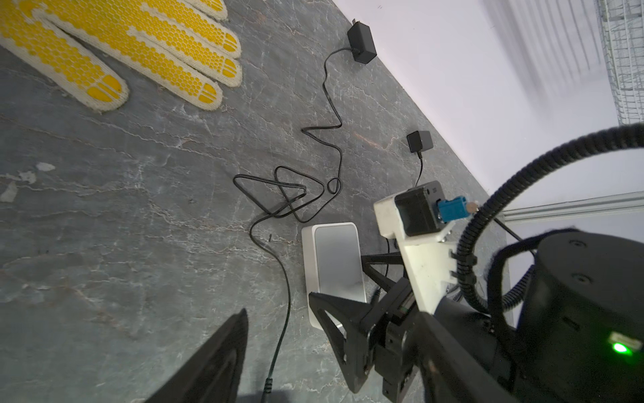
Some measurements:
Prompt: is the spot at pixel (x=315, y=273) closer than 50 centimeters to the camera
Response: Yes

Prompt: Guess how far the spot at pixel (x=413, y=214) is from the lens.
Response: 16.0 centimeters

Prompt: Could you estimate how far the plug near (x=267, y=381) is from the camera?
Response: 20.6 centimeters

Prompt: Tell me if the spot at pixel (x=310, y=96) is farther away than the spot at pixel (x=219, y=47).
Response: Yes

